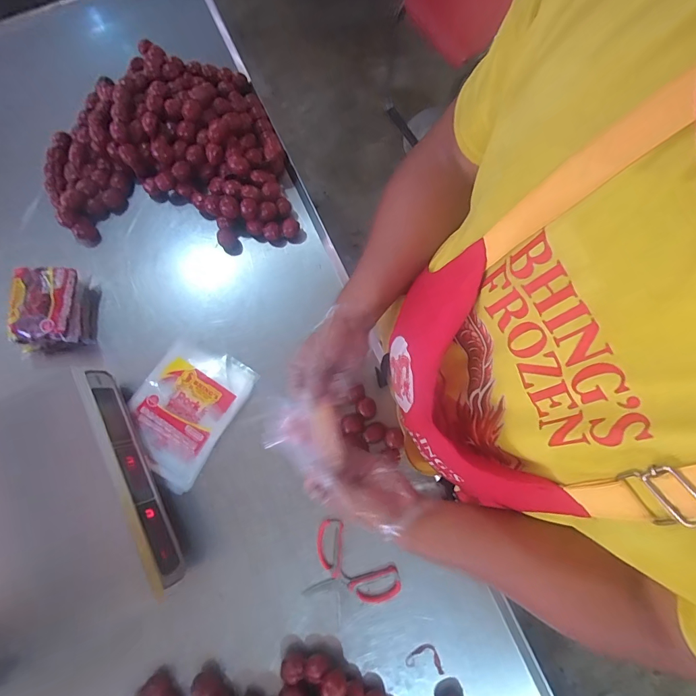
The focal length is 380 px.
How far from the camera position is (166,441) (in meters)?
0.621

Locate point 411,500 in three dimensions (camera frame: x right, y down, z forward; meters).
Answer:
(0.077, 0.186, 0.465)

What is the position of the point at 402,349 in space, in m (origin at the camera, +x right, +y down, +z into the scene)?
(0.061, 0.001, 0.421)

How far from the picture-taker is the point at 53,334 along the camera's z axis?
2.033 feet

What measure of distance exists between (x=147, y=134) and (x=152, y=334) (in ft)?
1.222

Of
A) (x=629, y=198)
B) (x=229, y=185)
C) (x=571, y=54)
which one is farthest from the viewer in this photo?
(x=229, y=185)

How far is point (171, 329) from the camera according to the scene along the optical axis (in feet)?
2.214

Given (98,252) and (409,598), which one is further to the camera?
(98,252)

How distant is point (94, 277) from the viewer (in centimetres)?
70.7

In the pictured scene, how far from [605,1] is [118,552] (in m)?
0.833

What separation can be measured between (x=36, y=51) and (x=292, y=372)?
3.808ft

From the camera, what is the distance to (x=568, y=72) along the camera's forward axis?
22.0cm

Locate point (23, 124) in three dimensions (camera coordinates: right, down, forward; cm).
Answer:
(-99.5, -68.7, 116.7)

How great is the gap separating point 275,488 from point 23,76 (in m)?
1.290

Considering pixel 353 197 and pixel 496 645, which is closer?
pixel 496 645

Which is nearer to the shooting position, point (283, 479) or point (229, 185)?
point (283, 479)

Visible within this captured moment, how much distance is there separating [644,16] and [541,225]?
102mm

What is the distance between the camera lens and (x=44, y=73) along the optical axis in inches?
40.97

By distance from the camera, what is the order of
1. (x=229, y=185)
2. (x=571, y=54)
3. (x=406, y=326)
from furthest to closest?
(x=229, y=185), (x=406, y=326), (x=571, y=54)

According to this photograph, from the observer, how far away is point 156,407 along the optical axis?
635mm

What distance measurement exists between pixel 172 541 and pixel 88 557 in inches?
6.14

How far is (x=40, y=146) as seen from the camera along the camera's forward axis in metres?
1.267

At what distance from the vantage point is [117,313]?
2.248ft
